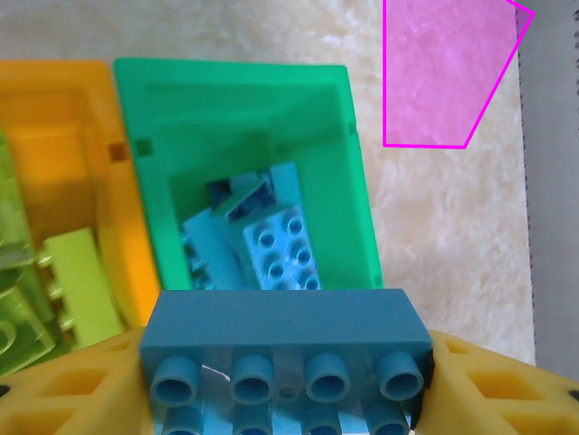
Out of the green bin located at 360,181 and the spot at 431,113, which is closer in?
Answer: The green bin located at 360,181
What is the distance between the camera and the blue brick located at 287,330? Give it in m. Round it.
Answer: 0.08 m
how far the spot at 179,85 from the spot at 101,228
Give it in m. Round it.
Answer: 0.07 m
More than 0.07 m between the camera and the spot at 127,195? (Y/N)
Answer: Y
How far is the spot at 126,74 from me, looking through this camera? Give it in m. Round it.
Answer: 0.14 m
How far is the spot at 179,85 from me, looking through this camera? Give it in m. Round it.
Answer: 0.15 m
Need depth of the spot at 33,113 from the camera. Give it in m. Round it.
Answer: 0.16 m
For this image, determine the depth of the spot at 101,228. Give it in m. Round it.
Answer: 0.17 m
